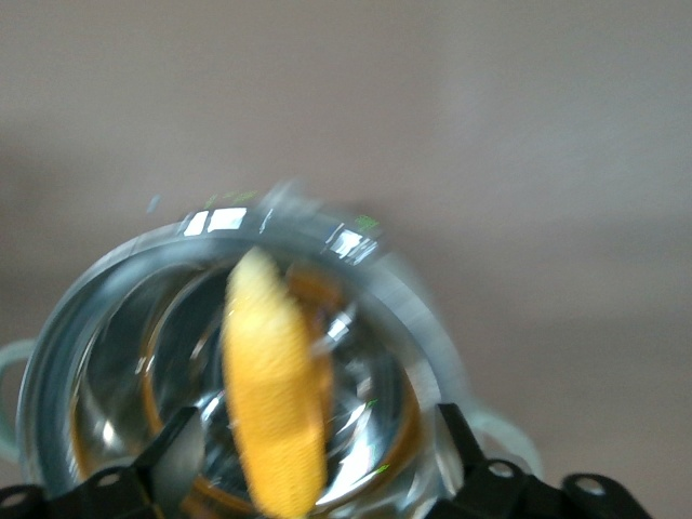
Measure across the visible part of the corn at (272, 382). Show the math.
Physical size ≈ 4.1 cm
Endpoints: (226, 392), (313, 375)
Apparent size = √((313 - 226)² + (392 - 375)²) = 89 px
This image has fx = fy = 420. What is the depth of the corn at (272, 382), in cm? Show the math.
Depth = focal length × physical size / apparent size = 420 × 4.1 / 89 = 19.3 cm
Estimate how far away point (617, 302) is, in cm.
31.6
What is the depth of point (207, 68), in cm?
32.4
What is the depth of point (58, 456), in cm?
24.1
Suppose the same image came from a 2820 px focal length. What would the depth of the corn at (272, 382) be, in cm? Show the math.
Depth = focal length × physical size / apparent size = 2820 × 4.1 / 89 = 129.9 cm
